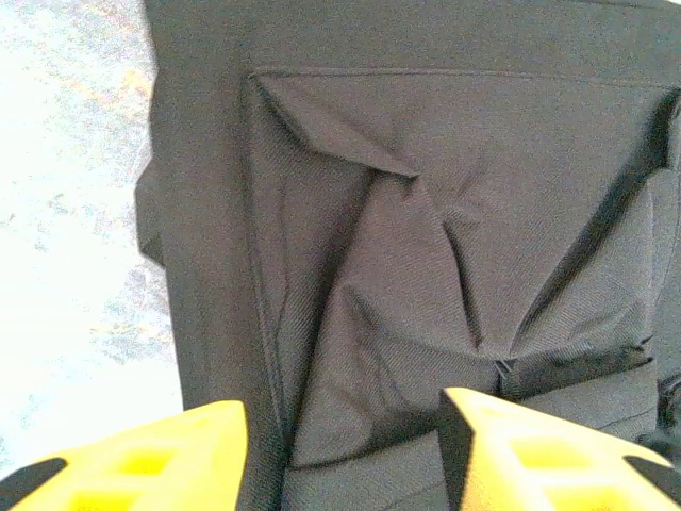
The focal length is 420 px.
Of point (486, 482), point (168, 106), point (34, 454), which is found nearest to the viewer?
point (486, 482)

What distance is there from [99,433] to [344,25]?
0.262 metres

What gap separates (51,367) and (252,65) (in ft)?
0.617

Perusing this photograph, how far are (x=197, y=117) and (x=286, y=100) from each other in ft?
0.151

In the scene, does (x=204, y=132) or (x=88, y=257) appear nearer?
(x=204, y=132)

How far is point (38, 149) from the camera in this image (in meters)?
0.210

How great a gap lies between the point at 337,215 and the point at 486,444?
178mm

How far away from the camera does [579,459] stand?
0.212 feet

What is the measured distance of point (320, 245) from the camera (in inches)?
9.06

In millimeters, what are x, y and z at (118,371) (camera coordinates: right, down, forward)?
(-119, 63, 229)

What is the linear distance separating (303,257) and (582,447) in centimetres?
17.3

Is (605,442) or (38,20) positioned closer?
(605,442)

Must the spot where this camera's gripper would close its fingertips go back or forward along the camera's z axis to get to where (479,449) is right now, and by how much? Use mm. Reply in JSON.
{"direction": "back", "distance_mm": 26}

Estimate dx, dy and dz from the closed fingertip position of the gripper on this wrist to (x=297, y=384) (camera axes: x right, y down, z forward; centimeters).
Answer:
(-2.1, 3.2, 12.3)

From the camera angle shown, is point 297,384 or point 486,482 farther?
point 297,384

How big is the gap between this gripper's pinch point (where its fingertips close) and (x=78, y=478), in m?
0.051

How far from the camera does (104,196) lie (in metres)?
0.222

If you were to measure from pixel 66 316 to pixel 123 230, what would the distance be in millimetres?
54

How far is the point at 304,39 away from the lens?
8.72 inches

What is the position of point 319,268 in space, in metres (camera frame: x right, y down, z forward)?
(-0.008, 0.007, 0.228)

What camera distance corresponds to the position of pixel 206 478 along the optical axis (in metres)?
0.070

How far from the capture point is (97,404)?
0.226 meters

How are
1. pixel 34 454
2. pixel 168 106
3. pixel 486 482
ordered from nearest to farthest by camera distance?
pixel 486 482 < pixel 168 106 < pixel 34 454

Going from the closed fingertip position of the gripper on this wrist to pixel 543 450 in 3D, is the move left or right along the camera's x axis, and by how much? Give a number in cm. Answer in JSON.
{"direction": "right", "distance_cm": 3.4}

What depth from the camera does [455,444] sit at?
8.1 centimetres

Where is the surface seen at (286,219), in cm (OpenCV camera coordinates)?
(-2.6, -2.0, 22.4)

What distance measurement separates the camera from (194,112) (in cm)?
19.8
